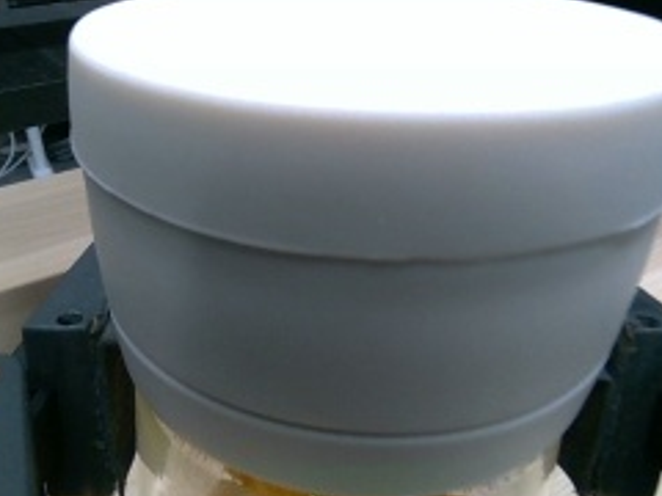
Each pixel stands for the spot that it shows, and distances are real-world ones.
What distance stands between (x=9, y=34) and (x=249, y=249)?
300 millimetres

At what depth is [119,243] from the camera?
0.06 meters

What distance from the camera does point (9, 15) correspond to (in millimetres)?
330

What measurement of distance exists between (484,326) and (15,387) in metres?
0.05

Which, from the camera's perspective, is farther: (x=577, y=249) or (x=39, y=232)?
(x=39, y=232)

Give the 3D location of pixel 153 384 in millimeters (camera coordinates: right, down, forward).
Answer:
(-20, 15, 66)

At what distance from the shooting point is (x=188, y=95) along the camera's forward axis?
0.05 metres

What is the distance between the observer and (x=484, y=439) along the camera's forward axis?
62 millimetres

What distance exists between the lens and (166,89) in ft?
0.15

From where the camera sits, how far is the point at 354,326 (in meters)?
0.05

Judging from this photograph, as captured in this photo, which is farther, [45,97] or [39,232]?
[39,232]

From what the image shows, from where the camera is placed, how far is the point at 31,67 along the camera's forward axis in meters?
0.23

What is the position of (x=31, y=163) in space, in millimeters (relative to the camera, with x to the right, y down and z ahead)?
(-963, -270, 1842)

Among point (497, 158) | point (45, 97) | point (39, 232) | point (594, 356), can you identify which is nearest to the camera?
point (497, 158)

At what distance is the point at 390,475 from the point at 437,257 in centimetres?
2.6

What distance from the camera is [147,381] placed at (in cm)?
6.7

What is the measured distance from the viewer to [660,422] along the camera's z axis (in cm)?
8.0

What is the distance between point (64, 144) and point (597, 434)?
2.19 metres

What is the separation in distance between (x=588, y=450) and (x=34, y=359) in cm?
7.3

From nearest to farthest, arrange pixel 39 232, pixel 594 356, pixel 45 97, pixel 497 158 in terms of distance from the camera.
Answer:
pixel 497 158, pixel 594 356, pixel 45 97, pixel 39 232

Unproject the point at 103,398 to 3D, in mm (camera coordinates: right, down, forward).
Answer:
(-29, 19, 75)

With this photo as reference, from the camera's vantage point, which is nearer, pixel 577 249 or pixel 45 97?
pixel 577 249

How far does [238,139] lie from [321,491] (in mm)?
39
